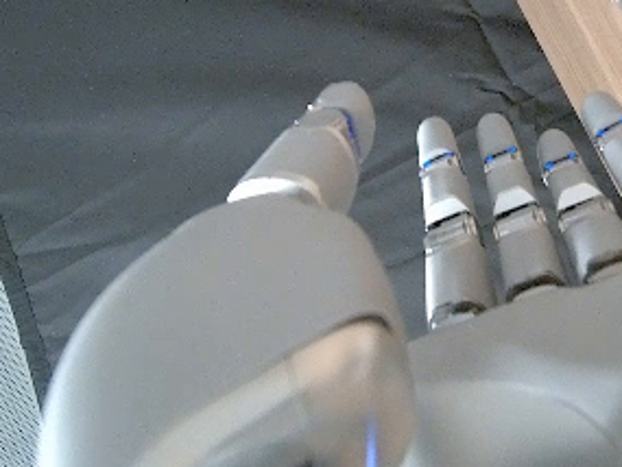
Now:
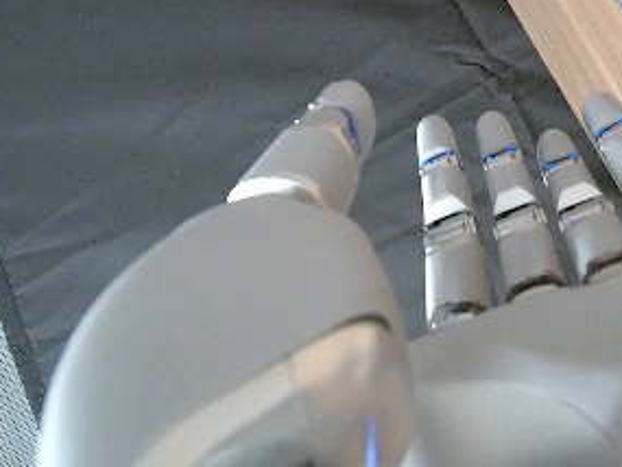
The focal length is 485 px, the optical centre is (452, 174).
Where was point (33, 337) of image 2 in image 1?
[46, 333]
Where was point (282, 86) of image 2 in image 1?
[303, 101]
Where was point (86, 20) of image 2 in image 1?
[108, 22]
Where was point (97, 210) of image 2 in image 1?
[113, 212]
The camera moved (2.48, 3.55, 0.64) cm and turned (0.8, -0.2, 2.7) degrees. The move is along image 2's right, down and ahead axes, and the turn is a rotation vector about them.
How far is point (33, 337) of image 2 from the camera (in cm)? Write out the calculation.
Match in image 1: (46, 333)
Lens distortion: small, but non-square pixels can throw off triangulation
Estimated depth: about 68.6 cm
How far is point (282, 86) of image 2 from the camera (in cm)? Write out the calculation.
Match in image 1: (303, 101)
Lens distortion: small, but non-square pixels can throw off triangulation
Estimated depth: about 62.7 cm
